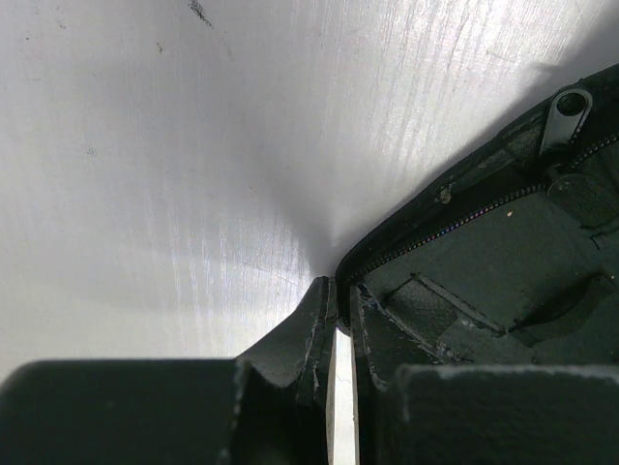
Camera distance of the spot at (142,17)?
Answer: Roughly 10.5 cm
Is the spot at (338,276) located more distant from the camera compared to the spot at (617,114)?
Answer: Yep
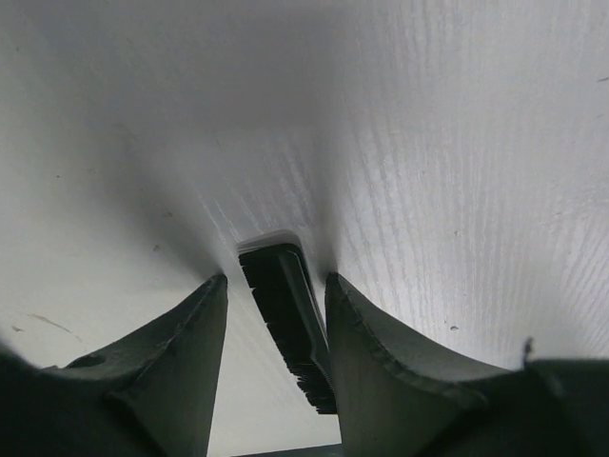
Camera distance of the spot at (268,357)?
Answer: Roughly 19.7 cm
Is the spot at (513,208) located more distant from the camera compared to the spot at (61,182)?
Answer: Yep
